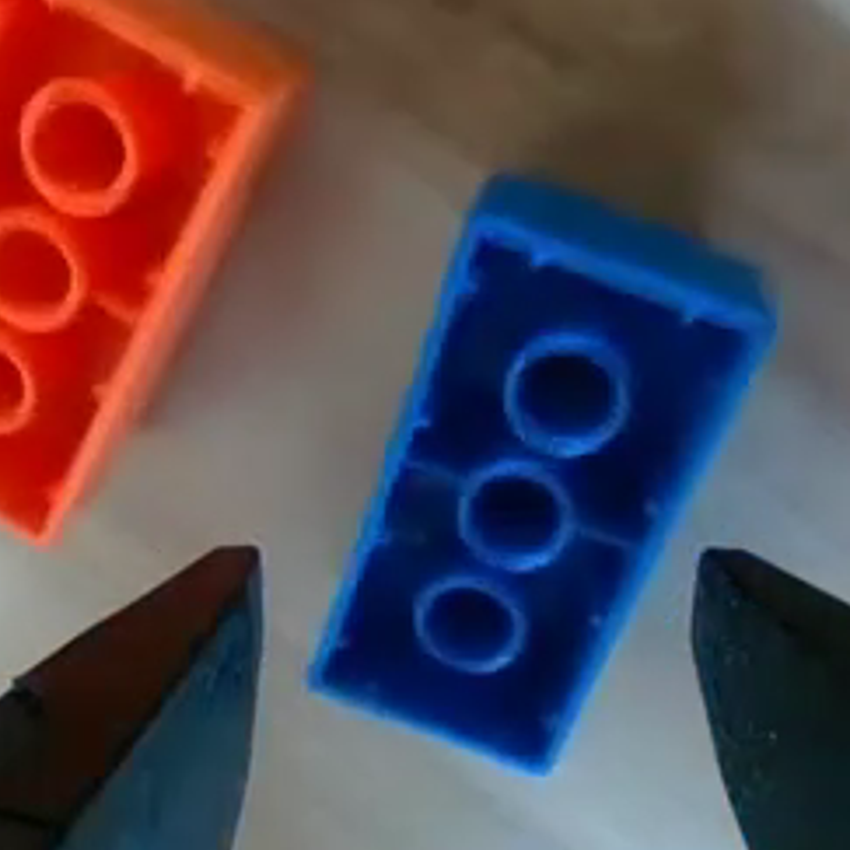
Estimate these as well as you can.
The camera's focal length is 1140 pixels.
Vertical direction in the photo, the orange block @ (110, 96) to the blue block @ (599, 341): down.
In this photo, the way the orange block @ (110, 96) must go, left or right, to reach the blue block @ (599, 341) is right.
